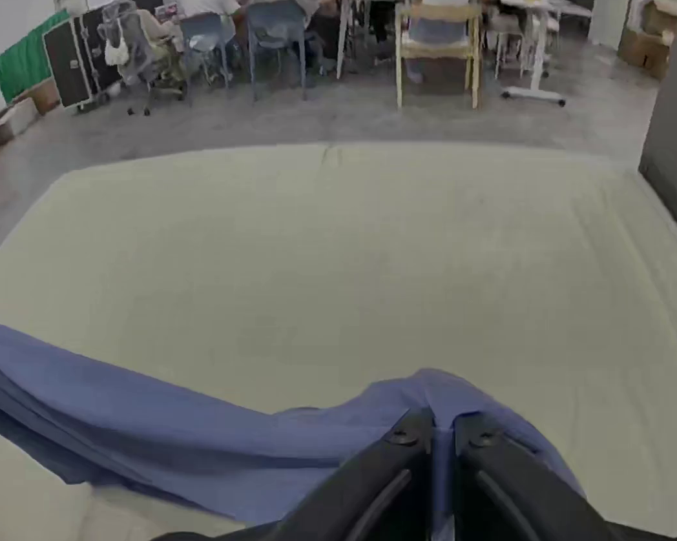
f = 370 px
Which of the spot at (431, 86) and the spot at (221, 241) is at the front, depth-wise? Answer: The spot at (221, 241).
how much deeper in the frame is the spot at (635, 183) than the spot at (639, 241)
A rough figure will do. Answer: Around 128mm.
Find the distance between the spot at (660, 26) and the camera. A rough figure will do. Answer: Around 2811mm.
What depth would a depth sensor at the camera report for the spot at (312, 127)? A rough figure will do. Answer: Around 2245mm.
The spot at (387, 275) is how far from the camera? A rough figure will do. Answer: Around 581mm.
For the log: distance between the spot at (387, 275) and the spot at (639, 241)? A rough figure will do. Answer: Around 488mm.
